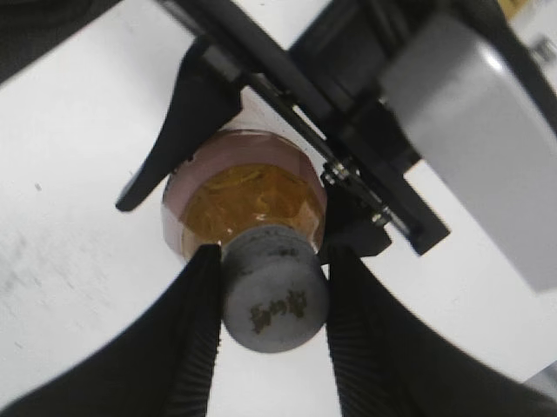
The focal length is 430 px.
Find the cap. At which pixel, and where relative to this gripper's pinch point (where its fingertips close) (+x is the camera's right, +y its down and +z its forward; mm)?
(274,300), offset (0, 1, -16)

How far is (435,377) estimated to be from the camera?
0.209 feet

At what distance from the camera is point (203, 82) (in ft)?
0.452

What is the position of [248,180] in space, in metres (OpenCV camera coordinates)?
(-0.010, -0.004, 0.138)

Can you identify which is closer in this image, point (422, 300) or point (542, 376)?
point (422, 300)

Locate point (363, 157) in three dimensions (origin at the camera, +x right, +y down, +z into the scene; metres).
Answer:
(0.027, -0.012, 0.141)

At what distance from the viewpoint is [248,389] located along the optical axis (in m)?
0.393

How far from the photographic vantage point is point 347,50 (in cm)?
12.7

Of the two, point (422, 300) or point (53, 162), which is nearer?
point (53, 162)

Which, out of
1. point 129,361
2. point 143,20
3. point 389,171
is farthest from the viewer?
point 143,20

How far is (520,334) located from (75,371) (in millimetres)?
484

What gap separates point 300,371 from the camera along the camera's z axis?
0.400 metres

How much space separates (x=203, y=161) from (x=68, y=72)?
17.7cm

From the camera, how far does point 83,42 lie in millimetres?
267

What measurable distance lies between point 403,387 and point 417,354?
1.1 centimetres

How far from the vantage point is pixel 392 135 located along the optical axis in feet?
0.448

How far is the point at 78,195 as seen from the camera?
0.976 feet

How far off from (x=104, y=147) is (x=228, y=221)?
192 millimetres
